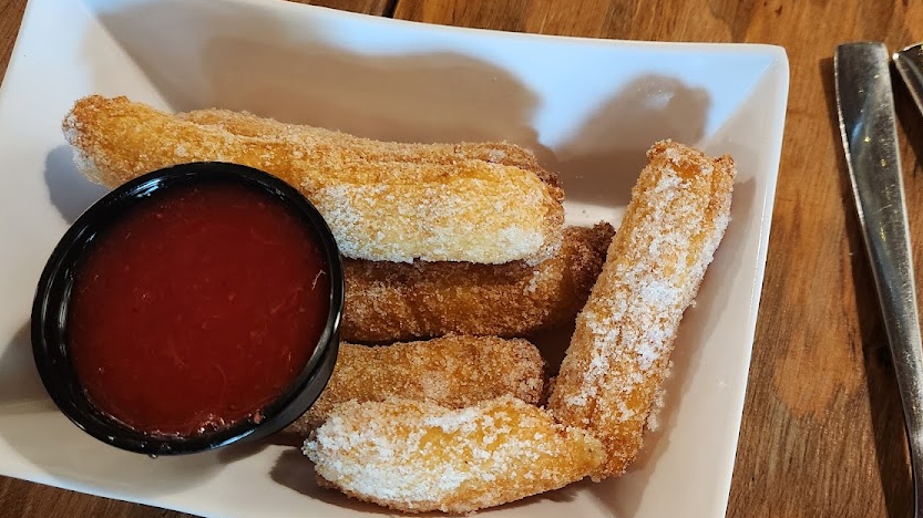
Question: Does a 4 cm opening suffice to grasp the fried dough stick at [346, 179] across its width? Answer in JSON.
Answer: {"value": true}

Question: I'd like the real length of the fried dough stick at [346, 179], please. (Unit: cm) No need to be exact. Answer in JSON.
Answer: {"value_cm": 12}

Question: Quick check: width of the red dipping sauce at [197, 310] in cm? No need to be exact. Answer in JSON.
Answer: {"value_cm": 6}

